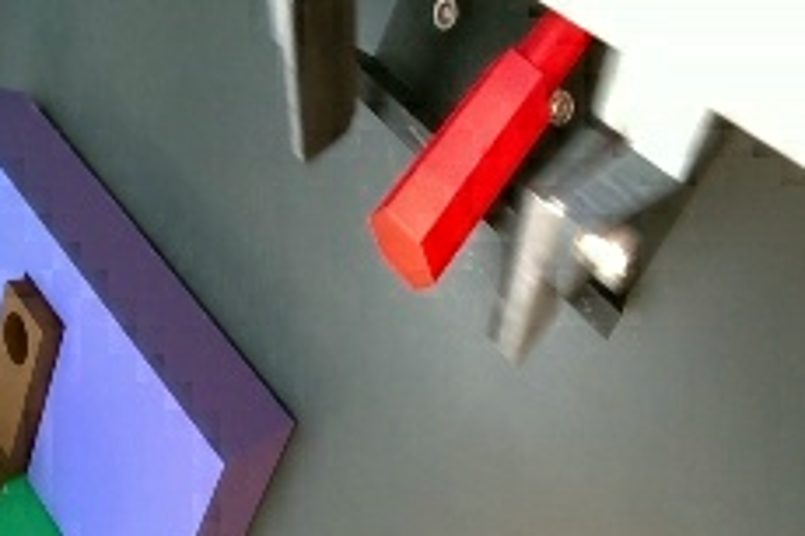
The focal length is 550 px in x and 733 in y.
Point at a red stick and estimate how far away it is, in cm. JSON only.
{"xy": [477, 148], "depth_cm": 14.6}
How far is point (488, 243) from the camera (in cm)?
21.9
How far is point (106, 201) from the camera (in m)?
0.295
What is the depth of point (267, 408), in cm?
25.8
